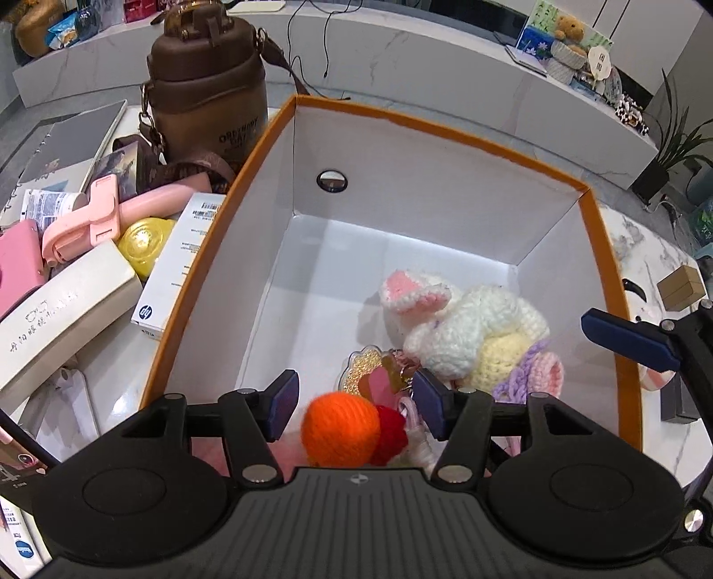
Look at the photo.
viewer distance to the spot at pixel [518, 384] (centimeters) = 13.5
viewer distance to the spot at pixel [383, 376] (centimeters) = 18.8
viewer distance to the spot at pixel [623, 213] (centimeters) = 107.8
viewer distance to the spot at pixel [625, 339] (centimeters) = 11.3
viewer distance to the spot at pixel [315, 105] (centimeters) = 17.6
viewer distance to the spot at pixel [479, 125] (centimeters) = 111.1
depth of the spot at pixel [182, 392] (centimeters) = 11.5
